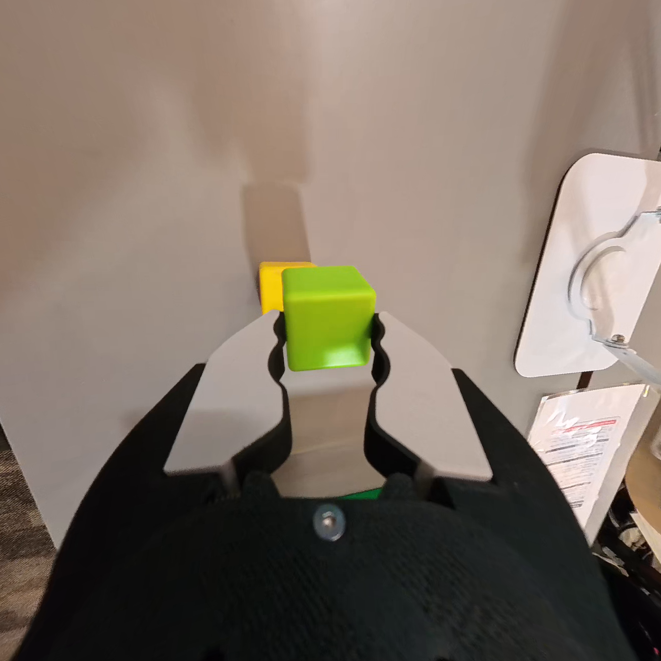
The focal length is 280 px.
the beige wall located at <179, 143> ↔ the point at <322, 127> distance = 96 mm
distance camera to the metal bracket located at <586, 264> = 284 mm
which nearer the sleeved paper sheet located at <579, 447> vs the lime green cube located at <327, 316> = the lime green cube
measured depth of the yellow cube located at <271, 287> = 177 mm
